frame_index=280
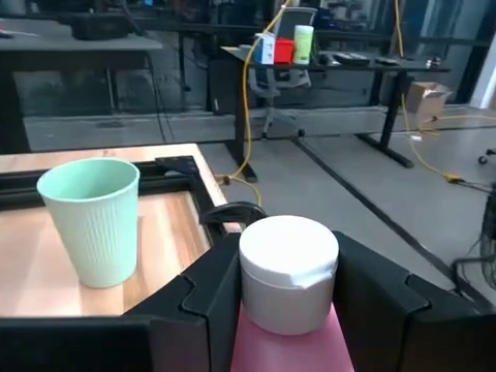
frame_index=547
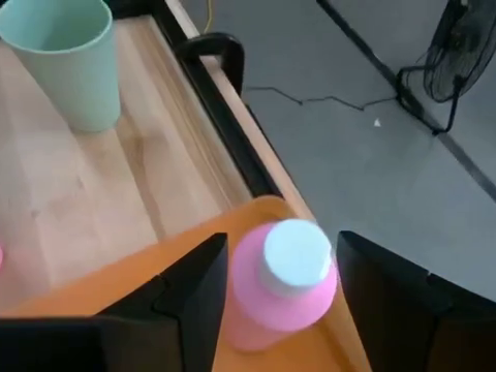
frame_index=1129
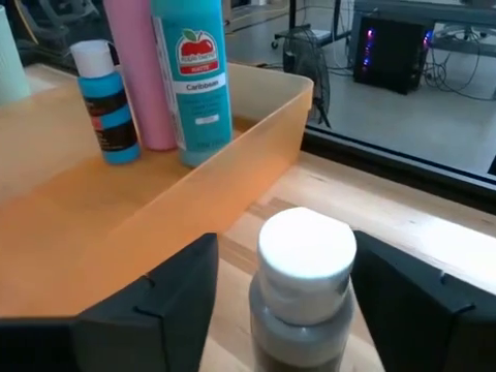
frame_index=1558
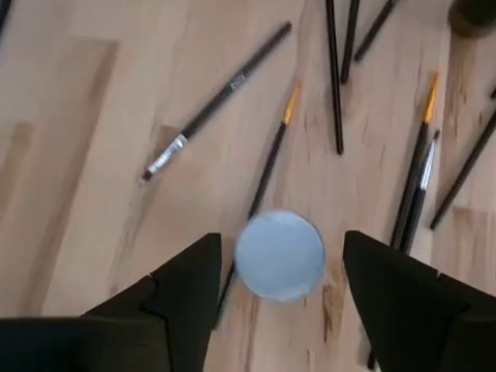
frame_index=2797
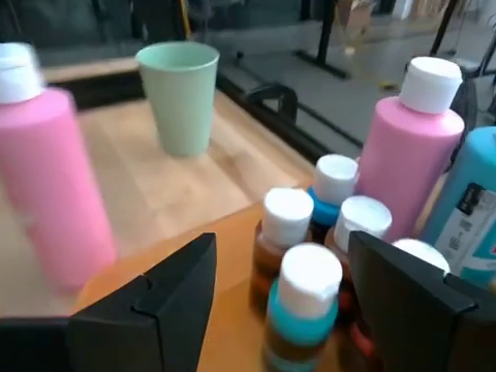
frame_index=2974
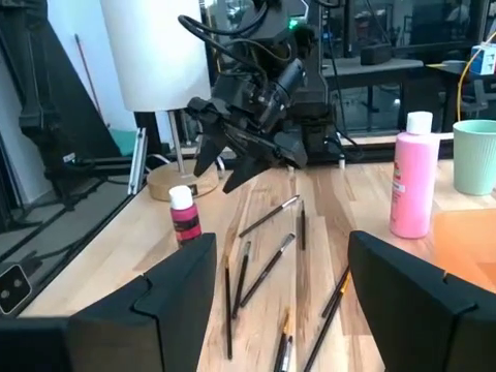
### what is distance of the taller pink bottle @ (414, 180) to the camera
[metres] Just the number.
0.41

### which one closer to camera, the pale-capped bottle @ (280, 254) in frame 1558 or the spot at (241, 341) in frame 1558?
pale-capped bottle @ (280, 254) in frame 1558

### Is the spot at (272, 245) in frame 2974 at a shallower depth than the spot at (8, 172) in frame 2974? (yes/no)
yes

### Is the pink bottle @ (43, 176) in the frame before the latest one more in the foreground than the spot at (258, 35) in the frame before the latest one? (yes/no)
yes

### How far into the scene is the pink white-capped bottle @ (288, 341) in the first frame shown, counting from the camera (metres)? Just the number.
0.09

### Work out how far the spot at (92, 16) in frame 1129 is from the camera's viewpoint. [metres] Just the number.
2.99

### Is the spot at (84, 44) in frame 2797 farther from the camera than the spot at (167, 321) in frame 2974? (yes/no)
yes

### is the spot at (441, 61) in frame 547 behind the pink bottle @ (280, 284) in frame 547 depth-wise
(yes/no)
yes

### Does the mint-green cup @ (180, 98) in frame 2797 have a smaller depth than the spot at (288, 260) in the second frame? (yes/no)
no

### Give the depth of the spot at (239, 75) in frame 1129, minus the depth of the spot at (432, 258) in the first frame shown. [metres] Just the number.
-1.40

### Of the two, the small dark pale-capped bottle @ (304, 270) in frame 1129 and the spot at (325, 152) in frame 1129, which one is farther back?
spot at (325, 152) in frame 1129

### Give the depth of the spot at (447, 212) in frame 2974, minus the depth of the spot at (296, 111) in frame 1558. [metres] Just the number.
0.15

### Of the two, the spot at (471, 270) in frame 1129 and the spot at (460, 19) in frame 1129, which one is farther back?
spot at (460, 19) in frame 1129

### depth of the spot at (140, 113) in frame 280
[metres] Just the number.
3.51

